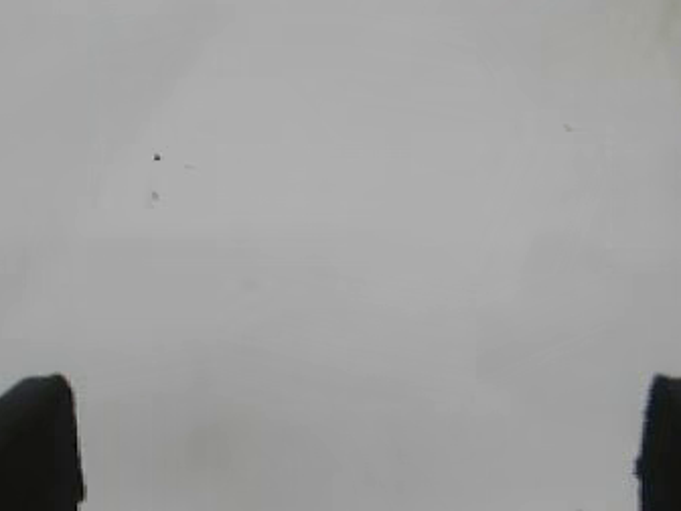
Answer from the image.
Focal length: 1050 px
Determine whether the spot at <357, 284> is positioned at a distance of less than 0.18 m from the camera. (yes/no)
no
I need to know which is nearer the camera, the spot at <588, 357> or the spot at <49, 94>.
the spot at <588, 357>
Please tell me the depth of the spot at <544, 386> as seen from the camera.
0.369 m
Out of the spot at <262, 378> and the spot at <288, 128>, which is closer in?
the spot at <262, 378>
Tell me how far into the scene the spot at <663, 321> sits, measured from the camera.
0.382 m
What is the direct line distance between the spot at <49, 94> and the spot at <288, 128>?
0.105 m
